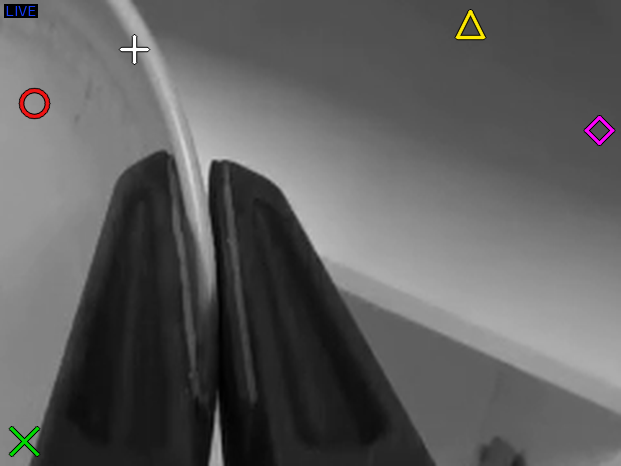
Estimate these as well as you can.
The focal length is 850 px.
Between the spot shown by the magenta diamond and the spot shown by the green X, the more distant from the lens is the spot shown by the magenta diamond.
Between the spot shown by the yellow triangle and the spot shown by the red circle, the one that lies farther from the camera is the spot shown by the yellow triangle.
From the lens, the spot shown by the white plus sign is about 12.1 cm away.
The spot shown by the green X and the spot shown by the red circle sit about 6.1 cm from each other.
